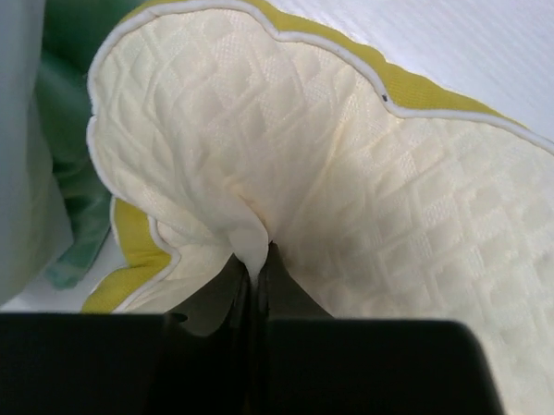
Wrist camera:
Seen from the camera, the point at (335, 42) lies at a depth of 4.7 in.
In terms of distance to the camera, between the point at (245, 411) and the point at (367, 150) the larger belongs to the point at (367, 150).
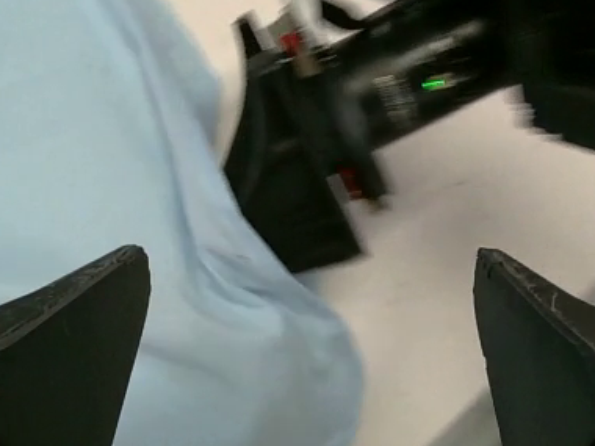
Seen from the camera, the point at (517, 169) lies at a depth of 21.1 in.
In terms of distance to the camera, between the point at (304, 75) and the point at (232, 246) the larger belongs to the point at (232, 246).
